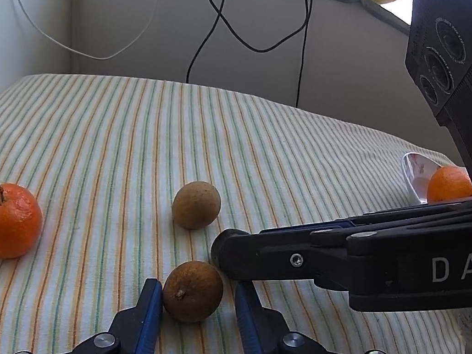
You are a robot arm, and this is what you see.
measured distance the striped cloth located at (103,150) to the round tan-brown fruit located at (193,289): 12 centimetres
